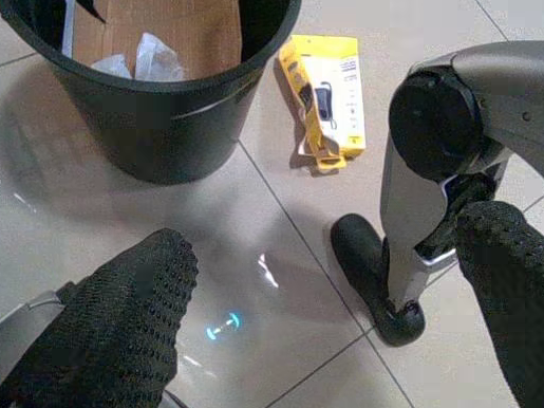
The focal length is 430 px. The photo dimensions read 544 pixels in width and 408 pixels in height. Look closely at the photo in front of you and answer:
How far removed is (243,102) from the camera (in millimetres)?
488

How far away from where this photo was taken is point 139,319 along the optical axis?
71 mm

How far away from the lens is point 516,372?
0.077m

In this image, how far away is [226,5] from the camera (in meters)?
0.467

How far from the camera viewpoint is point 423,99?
0.925 ft

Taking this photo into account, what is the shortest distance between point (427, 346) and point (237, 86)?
442mm

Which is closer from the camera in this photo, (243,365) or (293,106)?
(243,365)

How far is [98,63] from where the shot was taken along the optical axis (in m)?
0.456

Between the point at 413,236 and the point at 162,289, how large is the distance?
341 mm

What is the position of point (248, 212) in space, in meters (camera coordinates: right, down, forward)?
(-0.033, 0.014, 0.621)

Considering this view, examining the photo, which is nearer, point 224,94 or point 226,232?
point 224,94

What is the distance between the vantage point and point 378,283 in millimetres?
577

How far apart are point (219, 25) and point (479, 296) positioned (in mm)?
449

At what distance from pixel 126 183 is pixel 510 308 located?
0.588 metres

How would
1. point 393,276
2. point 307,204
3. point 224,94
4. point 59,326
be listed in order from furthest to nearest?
point 307,204 > point 393,276 > point 224,94 > point 59,326

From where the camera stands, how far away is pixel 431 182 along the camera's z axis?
1.053 ft

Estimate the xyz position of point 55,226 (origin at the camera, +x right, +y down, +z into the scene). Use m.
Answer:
(-0.285, 0.030, 0.576)

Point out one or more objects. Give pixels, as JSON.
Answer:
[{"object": "bin", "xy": [141, 118]}]
